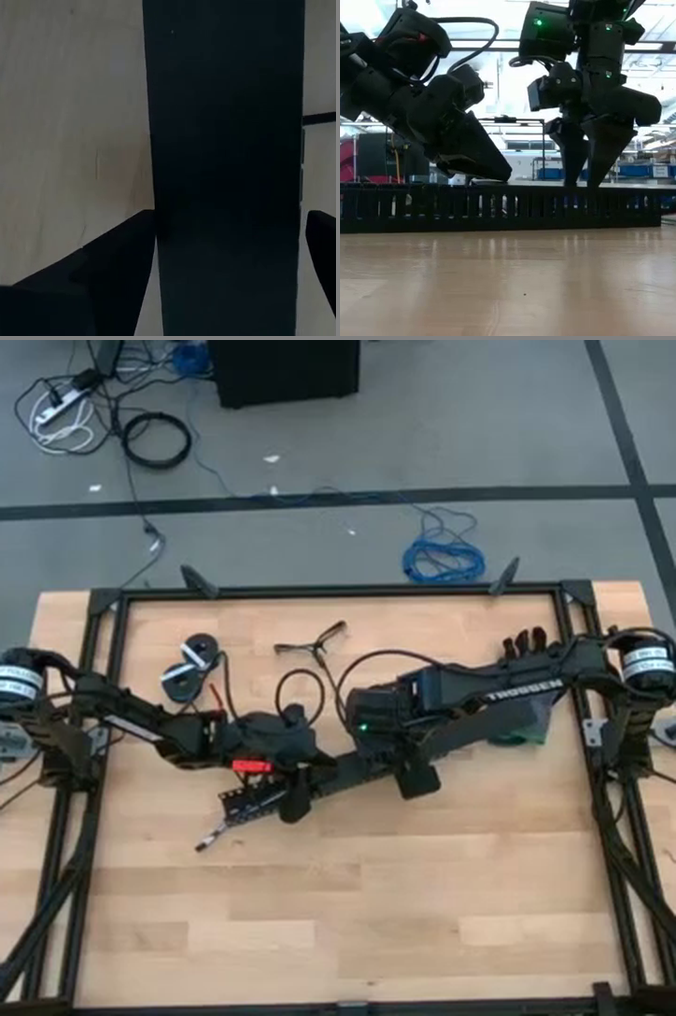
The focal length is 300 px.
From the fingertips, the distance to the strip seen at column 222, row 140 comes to 30 millimeters.
